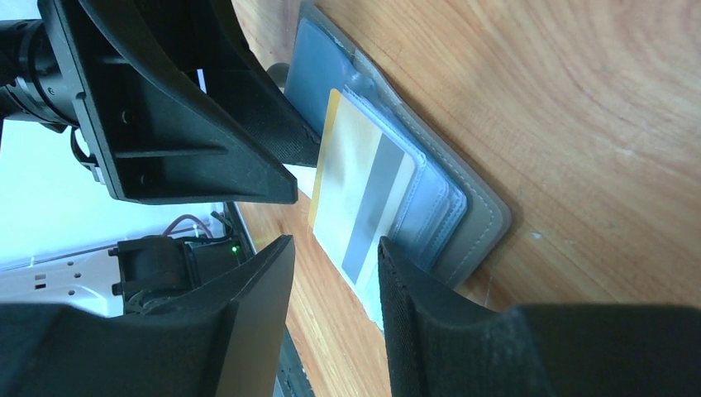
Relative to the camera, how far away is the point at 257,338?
0.089 meters

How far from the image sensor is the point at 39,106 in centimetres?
18.2

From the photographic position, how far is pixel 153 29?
16.1 centimetres

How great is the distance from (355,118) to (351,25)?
48mm

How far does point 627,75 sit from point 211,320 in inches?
3.77

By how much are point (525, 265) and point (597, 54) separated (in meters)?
0.058

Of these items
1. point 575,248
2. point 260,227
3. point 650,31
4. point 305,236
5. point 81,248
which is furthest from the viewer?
point 81,248

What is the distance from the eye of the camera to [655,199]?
73 mm

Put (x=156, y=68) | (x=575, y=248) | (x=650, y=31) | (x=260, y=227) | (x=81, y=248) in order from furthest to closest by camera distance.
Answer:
1. (x=81, y=248)
2. (x=260, y=227)
3. (x=156, y=68)
4. (x=575, y=248)
5. (x=650, y=31)

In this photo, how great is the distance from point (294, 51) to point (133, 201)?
0.111m

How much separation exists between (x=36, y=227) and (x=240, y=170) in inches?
28.11

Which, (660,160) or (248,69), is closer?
(660,160)

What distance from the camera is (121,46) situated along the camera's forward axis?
130mm

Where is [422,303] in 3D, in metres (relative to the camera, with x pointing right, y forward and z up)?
(0.017, 0.078, -0.023)

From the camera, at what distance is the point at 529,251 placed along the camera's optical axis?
10.1cm

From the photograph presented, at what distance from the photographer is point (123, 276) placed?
1.246 feet

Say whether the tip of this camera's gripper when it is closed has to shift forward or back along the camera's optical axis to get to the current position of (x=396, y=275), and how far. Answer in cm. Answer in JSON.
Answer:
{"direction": "back", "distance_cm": 5.0}

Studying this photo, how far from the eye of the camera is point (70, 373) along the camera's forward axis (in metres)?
0.034

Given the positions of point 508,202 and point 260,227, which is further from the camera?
point 260,227

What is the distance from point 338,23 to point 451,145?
0.299ft

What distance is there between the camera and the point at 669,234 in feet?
0.236

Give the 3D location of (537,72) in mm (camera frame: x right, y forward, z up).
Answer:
(49, 90, 32)

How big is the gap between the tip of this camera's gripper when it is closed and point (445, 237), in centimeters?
4.9

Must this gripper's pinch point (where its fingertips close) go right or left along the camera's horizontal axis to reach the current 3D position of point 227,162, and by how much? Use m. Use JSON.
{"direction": "left", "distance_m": 0.047}

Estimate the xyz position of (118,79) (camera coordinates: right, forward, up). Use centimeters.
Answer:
(-9.7, 14.9, 4.9)

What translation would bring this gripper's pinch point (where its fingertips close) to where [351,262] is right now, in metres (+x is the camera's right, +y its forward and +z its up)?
(0.008, 0.027, -0.013)

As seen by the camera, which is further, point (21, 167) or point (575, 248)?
point (21, 167)
